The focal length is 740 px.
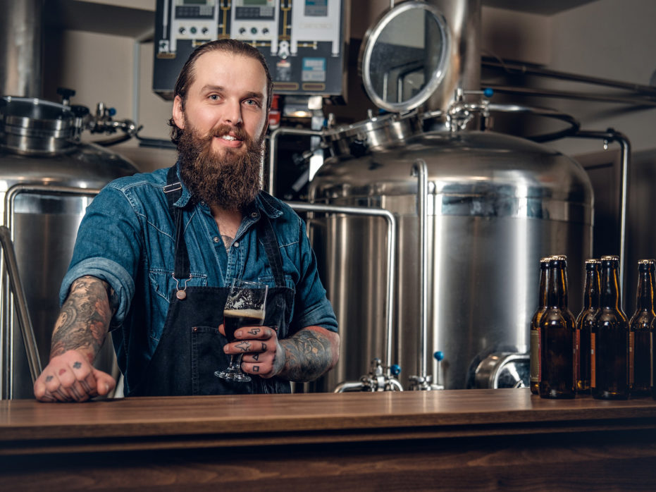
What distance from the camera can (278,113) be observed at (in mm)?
3955

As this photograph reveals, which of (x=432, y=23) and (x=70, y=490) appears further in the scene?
(x=432, y=23)

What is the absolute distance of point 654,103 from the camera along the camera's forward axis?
4.40 metres

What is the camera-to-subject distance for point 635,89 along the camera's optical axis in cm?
438

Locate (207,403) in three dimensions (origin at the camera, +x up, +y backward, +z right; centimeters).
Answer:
(-25, -117, -19)

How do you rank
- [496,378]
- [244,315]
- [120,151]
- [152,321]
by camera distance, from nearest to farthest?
1. [244,315]
2. [152,321]
3. [496,378]
4. [120,151]

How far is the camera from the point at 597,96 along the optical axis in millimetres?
4735

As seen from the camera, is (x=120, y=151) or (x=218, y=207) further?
(x=120, y=151)

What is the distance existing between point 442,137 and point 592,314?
71.3 inches

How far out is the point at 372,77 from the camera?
3481 mm

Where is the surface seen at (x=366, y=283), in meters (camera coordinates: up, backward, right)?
(-0.16, -3.11, 0.16)

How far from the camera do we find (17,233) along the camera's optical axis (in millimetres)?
2977

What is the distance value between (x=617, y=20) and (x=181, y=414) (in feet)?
15.0

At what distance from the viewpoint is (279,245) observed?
70.3 inches

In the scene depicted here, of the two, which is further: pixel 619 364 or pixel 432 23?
pixel 432 23

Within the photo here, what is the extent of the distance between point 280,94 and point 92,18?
134 centimetres

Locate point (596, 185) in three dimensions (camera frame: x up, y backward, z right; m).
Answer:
(0.39, -4.80, 1.73)

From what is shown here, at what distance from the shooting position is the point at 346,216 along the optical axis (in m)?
3.19

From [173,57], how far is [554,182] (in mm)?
2078

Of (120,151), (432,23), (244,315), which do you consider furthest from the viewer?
(120,151)

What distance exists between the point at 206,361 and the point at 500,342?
5.58ft

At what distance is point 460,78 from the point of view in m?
3.74

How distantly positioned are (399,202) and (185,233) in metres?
1.52
